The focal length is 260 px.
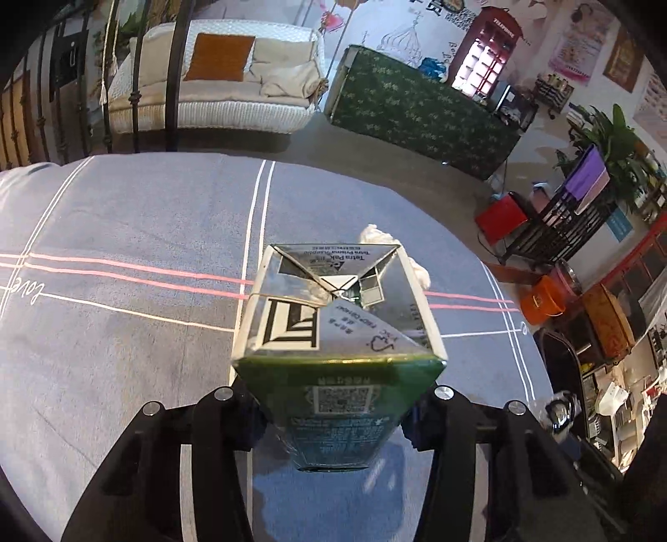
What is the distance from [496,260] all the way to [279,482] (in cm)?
163.2

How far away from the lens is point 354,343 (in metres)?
0.060

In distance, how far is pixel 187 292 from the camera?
0.592 ft

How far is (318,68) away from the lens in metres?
0.959

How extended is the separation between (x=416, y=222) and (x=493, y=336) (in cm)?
18.1

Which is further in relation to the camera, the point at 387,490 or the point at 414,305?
the point at 387,490

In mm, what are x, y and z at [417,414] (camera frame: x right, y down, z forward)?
(29, 46, 76)

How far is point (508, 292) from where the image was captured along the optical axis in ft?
4.730

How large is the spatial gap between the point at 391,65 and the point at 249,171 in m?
1.898

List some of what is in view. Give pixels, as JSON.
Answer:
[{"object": "white tissue", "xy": [384, 238]}]

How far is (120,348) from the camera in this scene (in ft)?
0.437

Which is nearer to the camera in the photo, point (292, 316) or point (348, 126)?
point (292, 316)

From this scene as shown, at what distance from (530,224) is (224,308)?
1.572 m

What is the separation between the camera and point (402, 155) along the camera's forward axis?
1808 millimetres

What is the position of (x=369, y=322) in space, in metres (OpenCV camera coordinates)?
(0.009, 0.011, 0.067)

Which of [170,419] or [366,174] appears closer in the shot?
[170,419]

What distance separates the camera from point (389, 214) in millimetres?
322

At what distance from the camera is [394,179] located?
1487 mm
